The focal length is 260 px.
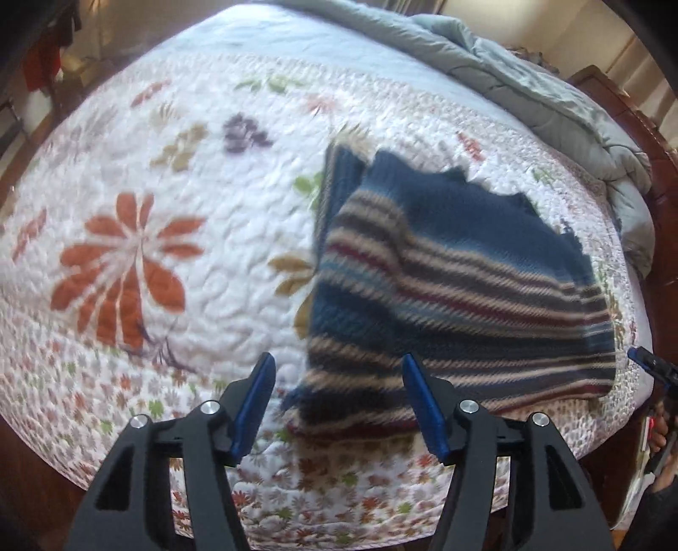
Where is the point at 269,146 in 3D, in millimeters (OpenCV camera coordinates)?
(-82, -167, 265)

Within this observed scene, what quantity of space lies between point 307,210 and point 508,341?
0.800ft

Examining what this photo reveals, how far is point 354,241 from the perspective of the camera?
0.163m

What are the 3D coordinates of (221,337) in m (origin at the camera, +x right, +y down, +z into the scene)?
(-0.086, 0.036, 0.175)

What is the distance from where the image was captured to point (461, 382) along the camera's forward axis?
20.0cm

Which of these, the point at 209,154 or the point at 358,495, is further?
the point at 209,154

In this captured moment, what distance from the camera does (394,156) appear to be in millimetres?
247

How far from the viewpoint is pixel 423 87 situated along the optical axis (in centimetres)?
49.4

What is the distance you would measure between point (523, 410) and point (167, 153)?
0.497 m

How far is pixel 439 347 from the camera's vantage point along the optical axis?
203mm

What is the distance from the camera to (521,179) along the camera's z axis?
394mm

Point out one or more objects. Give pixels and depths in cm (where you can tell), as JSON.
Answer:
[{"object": "grey duvet", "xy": [529, 80]}, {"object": "sweater", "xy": [458, 276], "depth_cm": 21.3}]

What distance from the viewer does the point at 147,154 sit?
0.702 feet

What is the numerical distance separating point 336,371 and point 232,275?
0.372 ft

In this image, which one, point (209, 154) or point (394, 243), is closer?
point (394, 243)

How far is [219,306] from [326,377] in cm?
10.1

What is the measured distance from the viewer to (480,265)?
8.74 inches

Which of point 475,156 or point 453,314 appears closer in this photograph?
point 453,314
